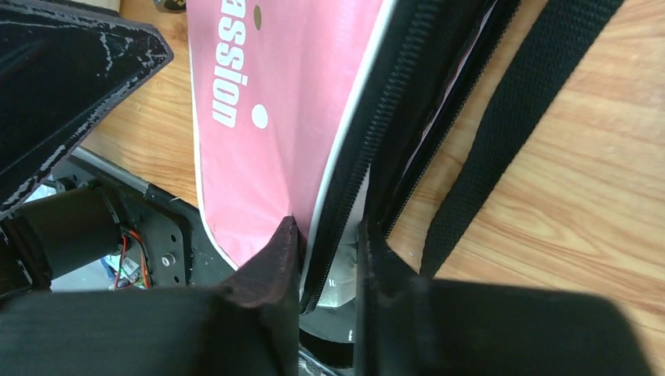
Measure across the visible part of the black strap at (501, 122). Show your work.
Real span ≈ 1.8 cm
Opposite edges: (485, 111), (526, 139)
Span in the image = √((526 - 485)² + (139 - 111)²) = 50 px
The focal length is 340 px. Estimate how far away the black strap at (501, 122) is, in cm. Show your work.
Depth = focal length × real span / span in the image = 340 × 1.8 / 50 = 12.2 cm
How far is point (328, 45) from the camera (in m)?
0.10
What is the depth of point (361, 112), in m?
0.10
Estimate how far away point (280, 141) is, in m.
0.14
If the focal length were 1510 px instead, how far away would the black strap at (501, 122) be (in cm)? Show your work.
Depth = focal length × real span / span in the image = 1510 × 1.8 / 50 = 54.4 cm
